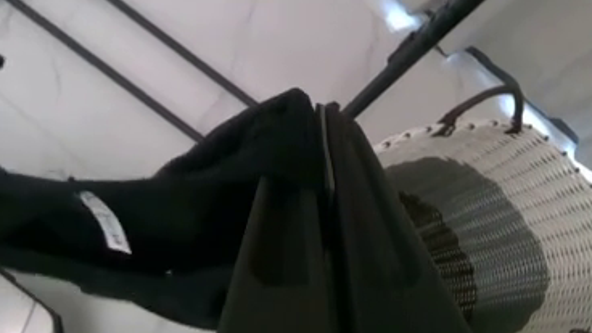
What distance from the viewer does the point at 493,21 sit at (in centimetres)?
126.4

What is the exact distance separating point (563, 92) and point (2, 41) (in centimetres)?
132.9

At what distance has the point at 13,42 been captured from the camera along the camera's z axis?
987 mm

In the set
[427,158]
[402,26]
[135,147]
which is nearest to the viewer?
[427,158]

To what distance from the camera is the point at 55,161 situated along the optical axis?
95.0 centimetres

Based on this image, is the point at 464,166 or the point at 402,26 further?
the point at 402,26

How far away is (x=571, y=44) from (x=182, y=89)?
93.3 cm

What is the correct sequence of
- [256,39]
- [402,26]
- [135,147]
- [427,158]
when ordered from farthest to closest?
[402,26]
[256,39]
[135,147]
[427,158]

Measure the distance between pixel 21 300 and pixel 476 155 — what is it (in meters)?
0.699

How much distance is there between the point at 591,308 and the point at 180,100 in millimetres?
809

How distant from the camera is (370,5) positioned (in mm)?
1384

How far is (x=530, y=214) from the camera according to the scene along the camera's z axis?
0.913 m

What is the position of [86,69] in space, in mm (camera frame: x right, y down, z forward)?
(-424, -195, 1027)

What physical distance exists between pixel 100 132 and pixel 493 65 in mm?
1034

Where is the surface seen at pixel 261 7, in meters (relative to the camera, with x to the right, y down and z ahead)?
(-0.084, -0.385, 1.247)

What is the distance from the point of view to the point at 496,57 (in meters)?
1.411

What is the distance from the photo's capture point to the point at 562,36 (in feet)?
4.178

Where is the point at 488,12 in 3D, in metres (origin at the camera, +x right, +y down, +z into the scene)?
(0.453, -0.365, 1.237)

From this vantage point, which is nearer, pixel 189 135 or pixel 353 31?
pixel 189 135

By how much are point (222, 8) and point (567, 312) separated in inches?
35.91

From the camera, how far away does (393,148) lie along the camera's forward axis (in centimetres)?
71.2

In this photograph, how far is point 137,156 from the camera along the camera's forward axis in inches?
39.92

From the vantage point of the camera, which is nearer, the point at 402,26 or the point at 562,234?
the point at 562,234
